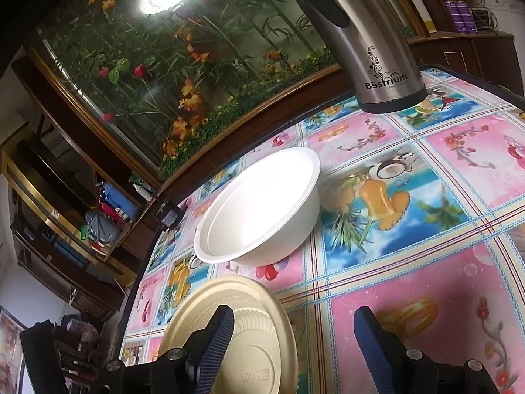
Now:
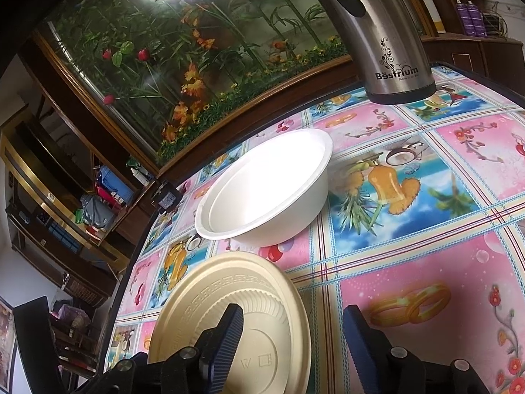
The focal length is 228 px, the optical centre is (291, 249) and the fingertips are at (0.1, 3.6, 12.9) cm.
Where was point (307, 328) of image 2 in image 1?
[294, 343]
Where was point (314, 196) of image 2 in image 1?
[304, 216]
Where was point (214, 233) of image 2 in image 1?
[212, 256]
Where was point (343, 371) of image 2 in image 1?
[333, 385]
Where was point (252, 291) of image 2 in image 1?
[249, 310]
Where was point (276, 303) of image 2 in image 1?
[271, 321]
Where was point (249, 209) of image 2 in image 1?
[246, 231]
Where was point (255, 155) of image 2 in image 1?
[249, 175]
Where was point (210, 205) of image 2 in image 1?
[208, 228]
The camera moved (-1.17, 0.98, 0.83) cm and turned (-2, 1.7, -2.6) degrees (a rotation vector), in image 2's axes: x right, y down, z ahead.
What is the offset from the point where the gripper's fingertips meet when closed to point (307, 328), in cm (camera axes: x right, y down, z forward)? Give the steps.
Same point in image 1: (294, 343)
Lens distortion: small
Corrected for the turn = (294, 343) rotated by (2, -1.7, 2.6) degrees = (283, 334)
Shift in x = 283 − 307 = -24 px
Pixels from centre = 283 − 291 = -8 px
Depth = (focal length × move right − pixels from centre × move ahead) / shift = (228 × (-1.17) − (-8) × 0.83) / (-24) = (-266.76 − (-6.64)) / (-24) = -260.12 / (-24) = 10.8 cm
Right of the camera ≈ 0.8 cm
Down from the camera ≈ 3.9 cm
Offset = (right, down, depth) − fingertips = (0.8, 3.9, 10.8) − (0.1, 3.6, 12.9) = (0.7, 0.3, -2.1) cm
Would the fingertips close on that exact spot? yes
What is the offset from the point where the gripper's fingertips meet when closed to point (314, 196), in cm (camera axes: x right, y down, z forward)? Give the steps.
Same point in image 1: (304, 216)
Lens distortion: small
Corrected for the turn = (304, 216) rotated by (2, -1.7, 2.6) degrees = (299, 208)
Shift in x = 299 − 314 = -15 px
Pixels from centre = 299 − 291 = 8 px
Depth = (focal length × move right − pixels from centre × move ahead) / shift = (228 × (-1.17) − 8 × 0.83) / (-15) = (-266.76 − 6.64) / (-15) = -273.4 / (-15) = 18.2 cm
Right of the camera ≈ 1.9 cm
Down from the camera ≈ -4.4 cm
Offset = (right, down, depth) − fingertips = (1.9, -4.4, 18.2) − (0.1, 3.6, 12.9) = (1.8, -8.0, 5.3) cm
Would the fingertips close on that exact spot? no
